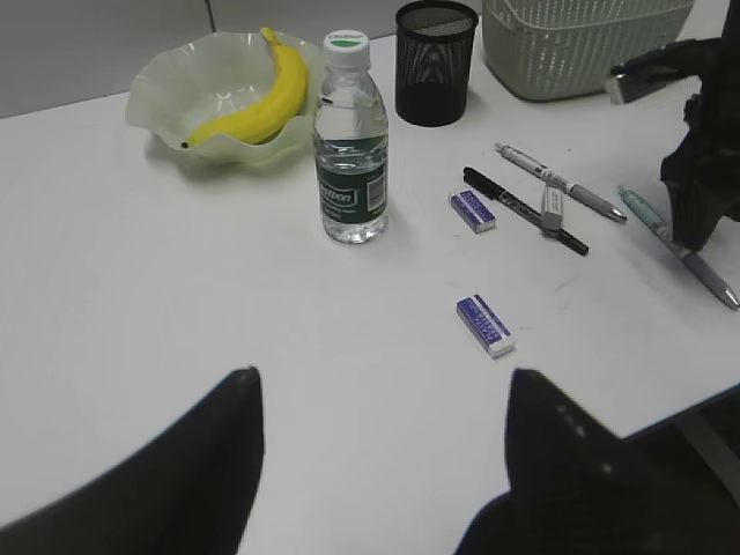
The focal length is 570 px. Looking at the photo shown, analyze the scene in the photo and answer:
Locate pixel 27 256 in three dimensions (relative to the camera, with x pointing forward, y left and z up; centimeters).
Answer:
(48.5, 28.9, 0.1)

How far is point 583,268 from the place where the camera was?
0.468m

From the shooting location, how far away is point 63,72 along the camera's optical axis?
0.621 m

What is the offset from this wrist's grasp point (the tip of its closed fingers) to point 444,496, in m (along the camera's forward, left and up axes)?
(0.225, -0.043, -0.113)

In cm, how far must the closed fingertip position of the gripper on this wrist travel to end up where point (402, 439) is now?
26.5

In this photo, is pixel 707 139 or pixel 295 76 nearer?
pixel 707 139

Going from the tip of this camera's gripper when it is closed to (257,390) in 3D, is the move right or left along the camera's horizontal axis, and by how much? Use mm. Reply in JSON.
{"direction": "left", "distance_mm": 25}

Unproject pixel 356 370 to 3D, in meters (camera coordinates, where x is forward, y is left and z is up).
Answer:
(0.405, 0.009, -0.081)

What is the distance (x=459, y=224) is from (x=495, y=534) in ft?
0.840

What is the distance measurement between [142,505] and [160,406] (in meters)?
0.345

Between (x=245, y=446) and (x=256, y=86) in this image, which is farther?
(x=256, y=86)

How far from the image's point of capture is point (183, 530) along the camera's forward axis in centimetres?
7.6

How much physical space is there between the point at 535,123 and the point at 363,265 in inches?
10.67

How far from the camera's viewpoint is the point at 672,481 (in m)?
0.078

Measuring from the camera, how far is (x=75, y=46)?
24.02 inches

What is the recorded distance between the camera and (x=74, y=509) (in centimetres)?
7.0

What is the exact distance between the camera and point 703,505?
72 mm

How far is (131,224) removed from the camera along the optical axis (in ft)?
1.670

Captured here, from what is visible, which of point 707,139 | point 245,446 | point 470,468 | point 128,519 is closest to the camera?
point 128,519

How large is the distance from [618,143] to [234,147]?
1.247 feet

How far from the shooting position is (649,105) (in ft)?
2.044

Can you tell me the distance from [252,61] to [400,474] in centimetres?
47.6

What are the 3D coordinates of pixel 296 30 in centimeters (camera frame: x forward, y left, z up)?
(69.8, 8.9, 27.7)

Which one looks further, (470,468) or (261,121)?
(261,121)

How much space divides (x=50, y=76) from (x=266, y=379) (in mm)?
448

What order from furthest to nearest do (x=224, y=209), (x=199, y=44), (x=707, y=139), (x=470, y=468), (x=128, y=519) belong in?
1. (x=199, y=44)
2. (x=224, y=209)
3. (x=707, y=139)
4. (x=470, y=468)
5. (x=128, y=519)

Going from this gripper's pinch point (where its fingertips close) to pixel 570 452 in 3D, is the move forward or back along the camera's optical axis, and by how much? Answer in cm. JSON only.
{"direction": "back", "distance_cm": 3.5}
